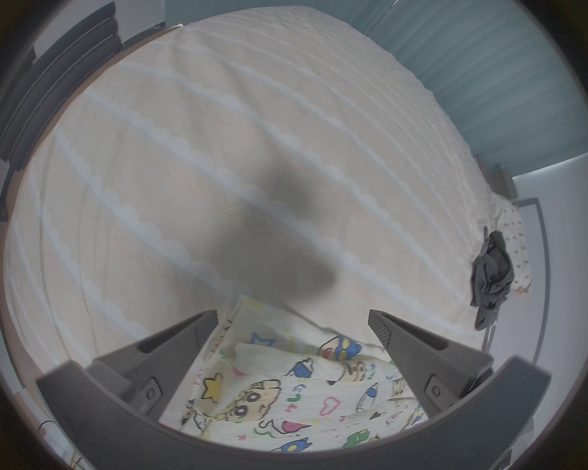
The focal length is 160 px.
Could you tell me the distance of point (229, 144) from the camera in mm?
134

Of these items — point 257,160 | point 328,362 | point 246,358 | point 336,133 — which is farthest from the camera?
point 336,133

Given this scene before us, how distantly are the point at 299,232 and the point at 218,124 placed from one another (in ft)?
0.45

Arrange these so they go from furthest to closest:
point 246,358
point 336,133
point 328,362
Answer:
point 336,133, point 328,362, point 246,358

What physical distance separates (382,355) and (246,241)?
0.21 m

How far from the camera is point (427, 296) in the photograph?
0.20 metres

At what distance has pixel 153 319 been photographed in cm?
9.4

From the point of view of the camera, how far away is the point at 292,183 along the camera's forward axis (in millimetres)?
149

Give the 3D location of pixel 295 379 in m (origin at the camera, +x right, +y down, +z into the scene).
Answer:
(0.001, 0.095, 0.083)

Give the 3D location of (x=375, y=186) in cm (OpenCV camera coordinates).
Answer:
(10.4, -6.2, 18.8)

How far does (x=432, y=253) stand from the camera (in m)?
0.22

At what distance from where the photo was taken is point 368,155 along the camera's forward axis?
19.3 centimetres

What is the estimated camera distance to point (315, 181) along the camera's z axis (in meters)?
0.16

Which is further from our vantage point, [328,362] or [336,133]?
[336,133]

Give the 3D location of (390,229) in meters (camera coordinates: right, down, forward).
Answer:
(0.123, -0.007, 0.186)

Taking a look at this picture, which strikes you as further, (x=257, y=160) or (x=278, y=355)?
(x=257, y=160)

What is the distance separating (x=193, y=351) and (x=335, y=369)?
3.97 inches

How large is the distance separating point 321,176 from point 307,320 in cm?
14.2

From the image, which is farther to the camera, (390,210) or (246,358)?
(390,210)

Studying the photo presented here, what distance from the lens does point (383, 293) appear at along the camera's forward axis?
0.556ft

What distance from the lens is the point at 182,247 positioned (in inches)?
4.39

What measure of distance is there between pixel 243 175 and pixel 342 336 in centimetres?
18.1

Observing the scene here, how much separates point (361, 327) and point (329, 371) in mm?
76
